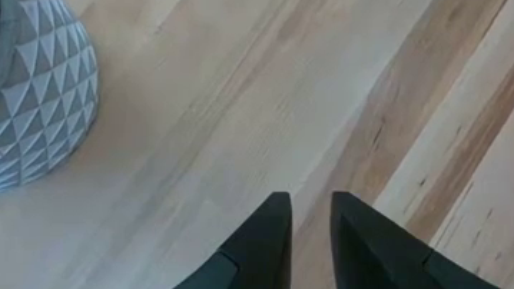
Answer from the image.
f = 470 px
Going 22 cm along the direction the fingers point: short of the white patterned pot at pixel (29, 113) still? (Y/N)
N.
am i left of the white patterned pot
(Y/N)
N.
